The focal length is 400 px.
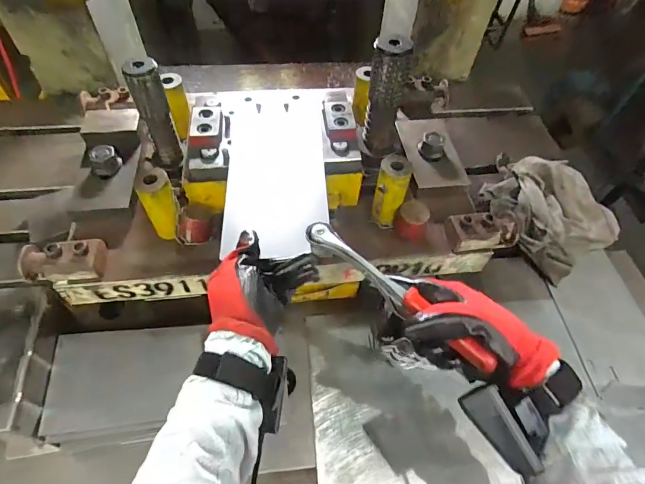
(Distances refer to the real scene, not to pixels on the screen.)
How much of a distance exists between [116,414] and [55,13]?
77.6 cm

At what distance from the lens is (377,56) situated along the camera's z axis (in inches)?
19.23

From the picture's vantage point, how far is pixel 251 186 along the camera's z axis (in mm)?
491

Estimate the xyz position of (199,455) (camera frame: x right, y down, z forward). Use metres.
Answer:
(-0.091, 0.157, 0.297)

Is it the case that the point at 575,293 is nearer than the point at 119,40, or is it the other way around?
the point at 575,293

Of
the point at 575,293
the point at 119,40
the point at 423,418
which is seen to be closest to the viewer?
the point at 423,418

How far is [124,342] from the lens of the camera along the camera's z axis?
52.0 centimetres

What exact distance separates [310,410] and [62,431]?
0.978 ft

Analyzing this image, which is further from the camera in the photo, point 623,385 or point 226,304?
point 623,385

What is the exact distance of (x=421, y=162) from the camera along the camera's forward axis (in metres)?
0.624

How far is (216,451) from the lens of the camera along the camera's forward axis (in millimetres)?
303

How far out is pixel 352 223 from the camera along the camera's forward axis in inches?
22.98

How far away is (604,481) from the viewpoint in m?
0.301

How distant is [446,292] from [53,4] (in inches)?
35.90

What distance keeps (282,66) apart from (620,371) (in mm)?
1310

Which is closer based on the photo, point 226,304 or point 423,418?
point 226,304

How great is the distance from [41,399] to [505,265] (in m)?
0.707

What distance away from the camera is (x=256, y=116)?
56.7 cm

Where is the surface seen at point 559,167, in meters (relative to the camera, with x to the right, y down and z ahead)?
(0.437, -0.137, 0.742)

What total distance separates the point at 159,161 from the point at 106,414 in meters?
0.341

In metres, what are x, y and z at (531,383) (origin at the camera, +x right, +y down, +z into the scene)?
(0.170, 0.115, 0.328)

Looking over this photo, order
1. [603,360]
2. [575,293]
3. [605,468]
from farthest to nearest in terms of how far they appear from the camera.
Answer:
[575,293], [603,360], [605,468]

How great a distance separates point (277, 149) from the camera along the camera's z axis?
535 millimetres
